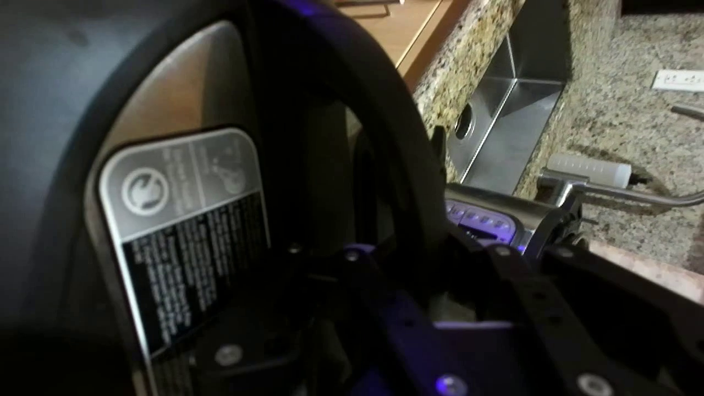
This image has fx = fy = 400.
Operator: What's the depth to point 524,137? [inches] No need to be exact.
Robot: 40in
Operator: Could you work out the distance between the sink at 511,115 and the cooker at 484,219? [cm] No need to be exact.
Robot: 71cm
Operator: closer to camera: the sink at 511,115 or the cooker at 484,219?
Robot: the cooker
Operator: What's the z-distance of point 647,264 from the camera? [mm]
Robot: 822mm
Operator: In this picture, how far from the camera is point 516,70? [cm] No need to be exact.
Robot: 110cm
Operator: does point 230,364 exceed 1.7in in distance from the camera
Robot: yes
